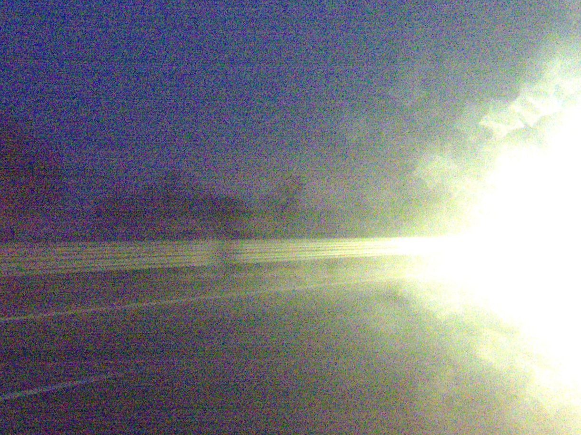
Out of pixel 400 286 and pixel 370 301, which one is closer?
pixel 370 301

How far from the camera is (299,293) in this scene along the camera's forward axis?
35.6 ft

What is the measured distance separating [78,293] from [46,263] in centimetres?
108

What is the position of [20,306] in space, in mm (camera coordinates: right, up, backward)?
(-4956, -1576, -8363)

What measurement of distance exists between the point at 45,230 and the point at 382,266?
11924 mm

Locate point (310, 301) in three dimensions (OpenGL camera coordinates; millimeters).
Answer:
(405, -1644, -9589)

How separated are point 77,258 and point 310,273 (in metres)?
7.73

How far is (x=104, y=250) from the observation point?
11.7m

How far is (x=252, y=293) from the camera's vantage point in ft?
34.7

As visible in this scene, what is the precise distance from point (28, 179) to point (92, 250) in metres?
55.3

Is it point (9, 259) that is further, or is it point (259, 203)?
point (259, 203)

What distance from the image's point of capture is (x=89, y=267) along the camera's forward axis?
11.5 m

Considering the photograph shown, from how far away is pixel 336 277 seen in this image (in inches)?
556

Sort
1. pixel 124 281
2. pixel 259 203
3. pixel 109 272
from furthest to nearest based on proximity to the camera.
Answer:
1. pixel 259 203
2. pixel 109 272
3. pixel 124 281

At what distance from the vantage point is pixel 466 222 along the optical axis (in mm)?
30956

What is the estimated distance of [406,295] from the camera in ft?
35.2

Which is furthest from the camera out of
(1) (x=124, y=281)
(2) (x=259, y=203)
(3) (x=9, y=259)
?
(2) (x=259, y=203)

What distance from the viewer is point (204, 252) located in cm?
1384

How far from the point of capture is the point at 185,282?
12.9m

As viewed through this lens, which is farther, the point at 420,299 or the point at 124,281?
the point at 124,281

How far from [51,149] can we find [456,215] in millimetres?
46516

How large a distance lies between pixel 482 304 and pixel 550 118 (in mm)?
7451

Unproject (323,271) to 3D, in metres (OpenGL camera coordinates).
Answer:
(1.15, -1.85, -16.91)
